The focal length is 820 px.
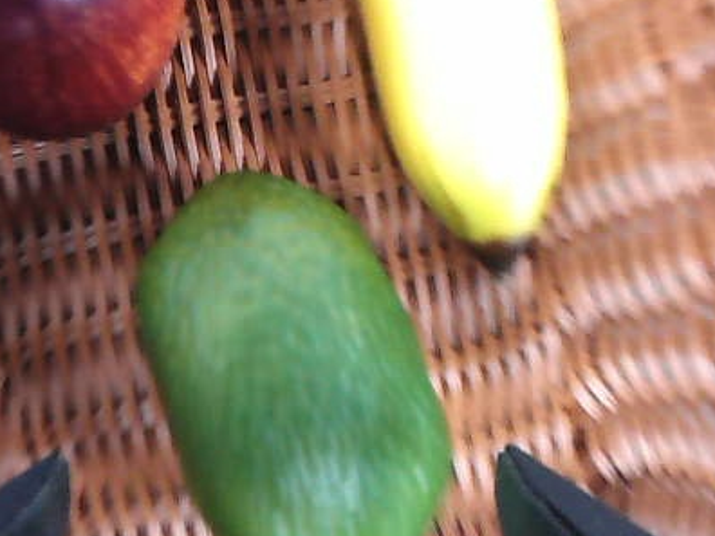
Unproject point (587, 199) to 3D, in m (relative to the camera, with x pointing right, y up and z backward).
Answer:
(0.053, 0.016, -0.195)

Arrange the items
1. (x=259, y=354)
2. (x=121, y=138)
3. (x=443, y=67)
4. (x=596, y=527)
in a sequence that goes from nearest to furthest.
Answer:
1. (x=596, y=527)
2. (x=259, y=354)
3. (x=443, y=67)
4. (x=121, y=138)

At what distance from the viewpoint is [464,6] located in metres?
0.17

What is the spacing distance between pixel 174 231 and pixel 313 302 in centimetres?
3.1

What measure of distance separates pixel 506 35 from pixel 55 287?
0.375 ft

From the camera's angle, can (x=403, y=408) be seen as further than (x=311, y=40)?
No

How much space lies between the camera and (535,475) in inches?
4.39

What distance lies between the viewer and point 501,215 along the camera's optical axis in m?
0.17

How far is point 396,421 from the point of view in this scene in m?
0.14

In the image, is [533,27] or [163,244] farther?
[533,27]

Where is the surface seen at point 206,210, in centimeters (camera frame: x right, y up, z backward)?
(-2.8, 1.1, -15.0)

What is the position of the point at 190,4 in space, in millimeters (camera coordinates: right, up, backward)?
(-41, 65, -200)

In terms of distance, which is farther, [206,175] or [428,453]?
[206,175]

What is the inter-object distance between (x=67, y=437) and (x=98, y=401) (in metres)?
0.01

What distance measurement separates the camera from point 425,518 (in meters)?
0.15

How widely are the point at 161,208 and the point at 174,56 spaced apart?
3.8cm

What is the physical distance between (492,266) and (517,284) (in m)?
0.03

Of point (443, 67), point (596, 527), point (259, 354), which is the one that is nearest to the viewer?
point (596, 527)

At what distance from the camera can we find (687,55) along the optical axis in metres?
0.17

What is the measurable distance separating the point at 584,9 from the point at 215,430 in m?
0.12

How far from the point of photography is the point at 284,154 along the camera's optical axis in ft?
0.66

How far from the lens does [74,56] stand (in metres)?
0.15

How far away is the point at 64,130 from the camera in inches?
6.41
